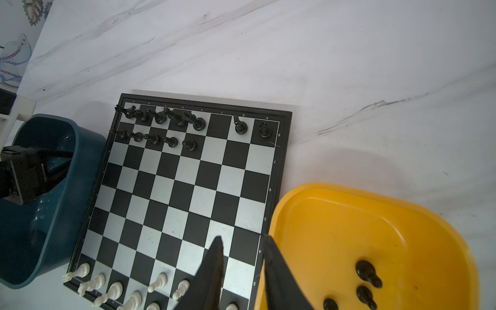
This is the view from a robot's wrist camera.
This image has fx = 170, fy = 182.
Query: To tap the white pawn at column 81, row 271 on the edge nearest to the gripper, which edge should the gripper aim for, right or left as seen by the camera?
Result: Right
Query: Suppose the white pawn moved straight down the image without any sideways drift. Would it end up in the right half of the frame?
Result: No
